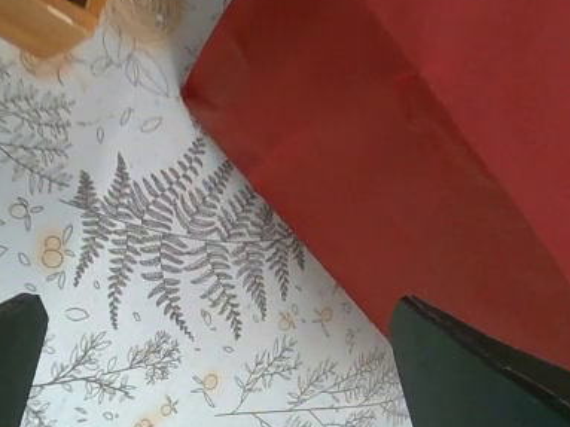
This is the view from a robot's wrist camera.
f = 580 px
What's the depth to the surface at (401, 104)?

Depth: 18.3 cm.

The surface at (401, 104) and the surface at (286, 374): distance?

I get 18.1 cm.

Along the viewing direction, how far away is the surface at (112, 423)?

It's about 24.3 cm away.

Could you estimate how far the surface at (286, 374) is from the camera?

Roughly 31.3 cm.

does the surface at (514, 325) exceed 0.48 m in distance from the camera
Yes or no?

No

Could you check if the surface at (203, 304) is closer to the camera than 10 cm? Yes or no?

No

